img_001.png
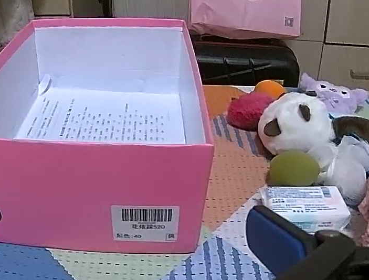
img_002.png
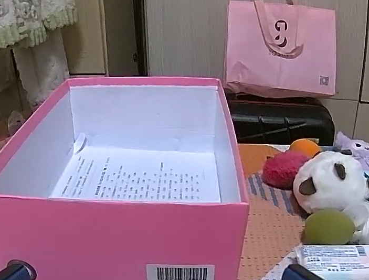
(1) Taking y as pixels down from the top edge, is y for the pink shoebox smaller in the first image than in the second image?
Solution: Yes.
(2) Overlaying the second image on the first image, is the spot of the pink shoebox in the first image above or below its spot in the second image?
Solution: Above.
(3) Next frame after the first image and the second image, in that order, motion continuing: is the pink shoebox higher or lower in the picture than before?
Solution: Lower.
